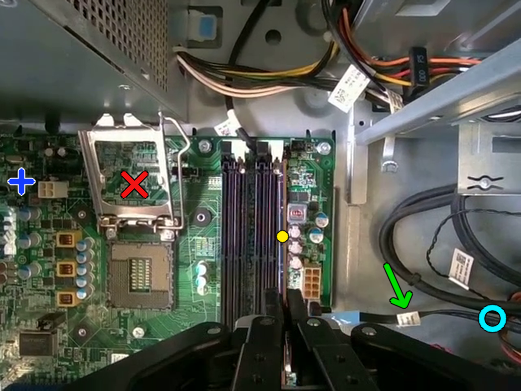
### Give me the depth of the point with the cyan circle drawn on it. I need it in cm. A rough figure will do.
18 cm

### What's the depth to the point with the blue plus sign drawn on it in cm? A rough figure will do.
20 cm

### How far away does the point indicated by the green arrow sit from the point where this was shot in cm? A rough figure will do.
21 cm

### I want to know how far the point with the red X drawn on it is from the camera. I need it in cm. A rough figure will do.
20 cm

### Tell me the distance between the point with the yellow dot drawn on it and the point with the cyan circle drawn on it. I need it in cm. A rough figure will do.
13 cm

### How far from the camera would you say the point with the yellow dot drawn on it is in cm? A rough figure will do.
19 cm

